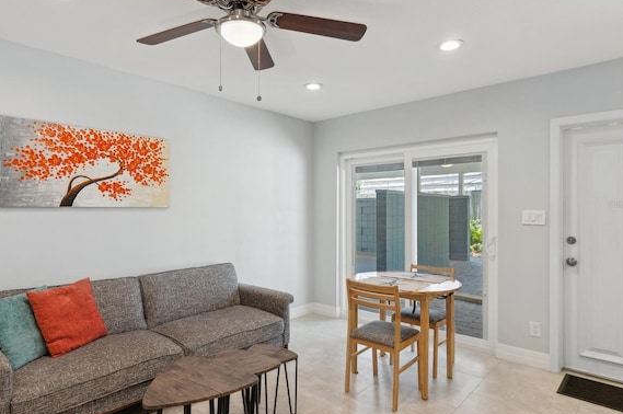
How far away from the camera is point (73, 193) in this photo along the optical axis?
2.78 meters

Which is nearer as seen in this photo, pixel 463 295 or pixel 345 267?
pixel 463 295

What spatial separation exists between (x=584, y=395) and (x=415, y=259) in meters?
1.80

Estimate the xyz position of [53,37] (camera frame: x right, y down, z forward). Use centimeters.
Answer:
(-175, -114, 247)

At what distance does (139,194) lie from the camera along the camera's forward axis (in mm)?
3177

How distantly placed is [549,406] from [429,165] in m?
2.34

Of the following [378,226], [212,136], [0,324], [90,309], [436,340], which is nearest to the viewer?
[0,324]

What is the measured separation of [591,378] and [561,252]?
1007 mm

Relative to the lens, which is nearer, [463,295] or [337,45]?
[337,45]

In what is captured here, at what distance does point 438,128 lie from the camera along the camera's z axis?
3912 mm

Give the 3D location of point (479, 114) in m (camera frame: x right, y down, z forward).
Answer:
(1.60, -0.88, 3.67)

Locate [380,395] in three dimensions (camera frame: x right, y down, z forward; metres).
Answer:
(0.50, 1.37, 2.77)

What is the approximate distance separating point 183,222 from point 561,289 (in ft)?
11.1

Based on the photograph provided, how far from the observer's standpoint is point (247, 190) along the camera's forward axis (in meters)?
4.16

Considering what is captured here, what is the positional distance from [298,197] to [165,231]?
1.86 m

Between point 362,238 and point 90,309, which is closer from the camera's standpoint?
point 90,309

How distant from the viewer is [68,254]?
2.78 meters

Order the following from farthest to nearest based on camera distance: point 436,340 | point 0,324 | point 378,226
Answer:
point 378,226 → point 436,340 → point 0,324

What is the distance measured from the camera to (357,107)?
14.2ft

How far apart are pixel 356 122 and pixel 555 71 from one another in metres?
2.01

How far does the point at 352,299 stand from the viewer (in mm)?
2805

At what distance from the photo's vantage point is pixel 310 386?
292 centimetres

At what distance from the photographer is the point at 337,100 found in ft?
13.1
